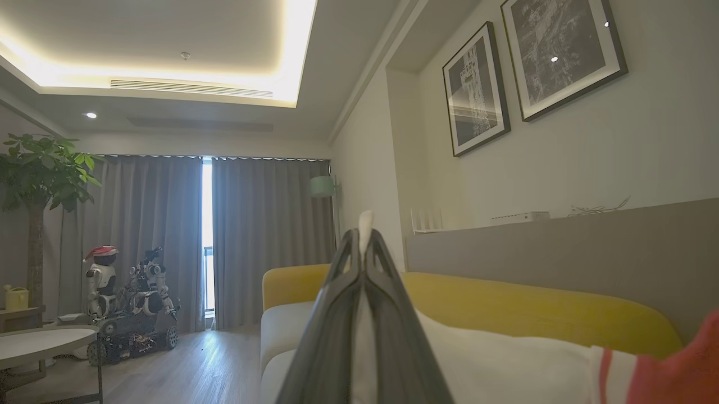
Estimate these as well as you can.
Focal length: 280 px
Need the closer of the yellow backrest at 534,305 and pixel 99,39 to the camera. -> yellow backrest at 534,305
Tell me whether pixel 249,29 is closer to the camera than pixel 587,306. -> nope
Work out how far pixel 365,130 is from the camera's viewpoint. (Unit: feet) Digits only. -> 8.2
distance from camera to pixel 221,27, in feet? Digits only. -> 6.8
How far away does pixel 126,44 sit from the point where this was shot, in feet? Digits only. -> 7.1
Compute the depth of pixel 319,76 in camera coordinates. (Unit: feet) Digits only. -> 8.2
